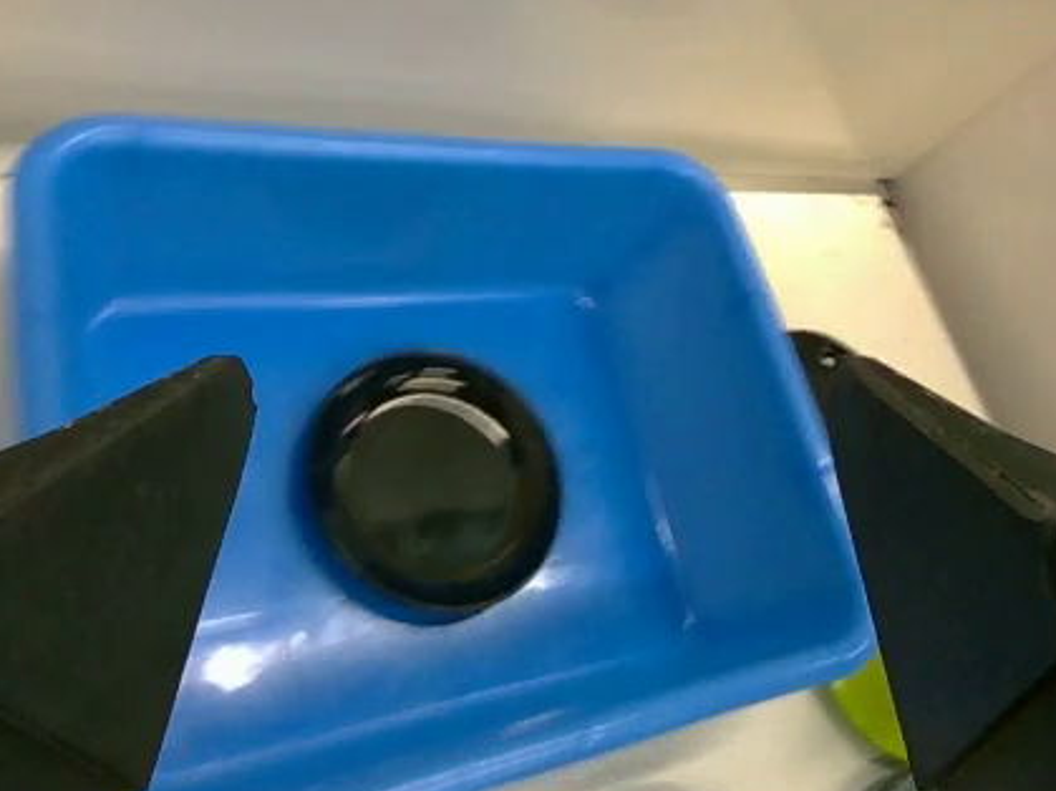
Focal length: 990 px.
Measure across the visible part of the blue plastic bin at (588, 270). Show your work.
Real size ≈ 29.8 cm
Edge pixels: (363, 136), (501, 779)
Size in the image = sqrt((501 - 363)^2 + (779 - 136)^2) = 658 px
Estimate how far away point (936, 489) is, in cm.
10.6
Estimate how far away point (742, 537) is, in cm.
57.2
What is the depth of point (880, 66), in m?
0.759
